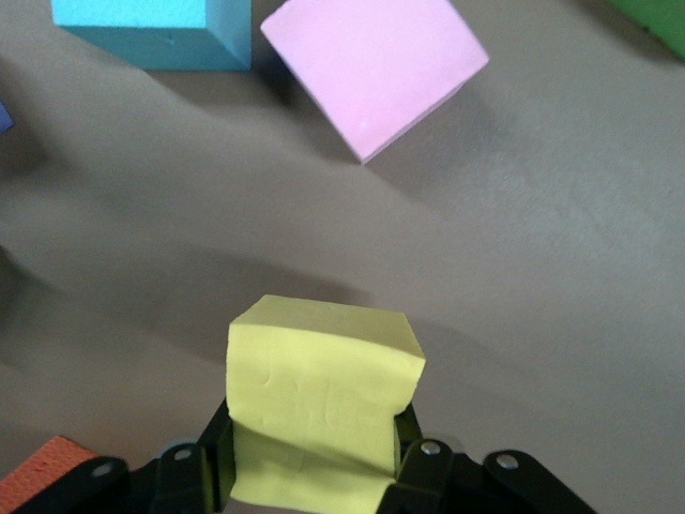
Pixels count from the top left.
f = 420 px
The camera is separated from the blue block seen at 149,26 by 155 mm.
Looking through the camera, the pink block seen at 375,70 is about 153 mm away.
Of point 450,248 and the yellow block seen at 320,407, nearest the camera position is the yellow block seen at 320,407.
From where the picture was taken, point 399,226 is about 222 mm away.
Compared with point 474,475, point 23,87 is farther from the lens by 113 mm.
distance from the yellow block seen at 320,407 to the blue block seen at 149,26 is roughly 152 mm
